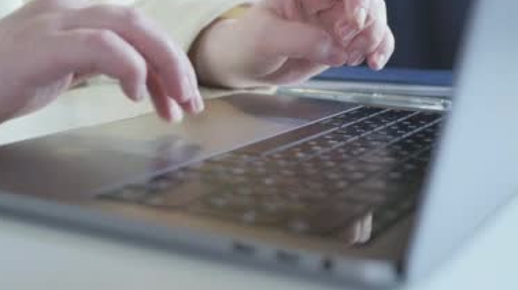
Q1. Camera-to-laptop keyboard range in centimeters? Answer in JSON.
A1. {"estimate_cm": 71.0}

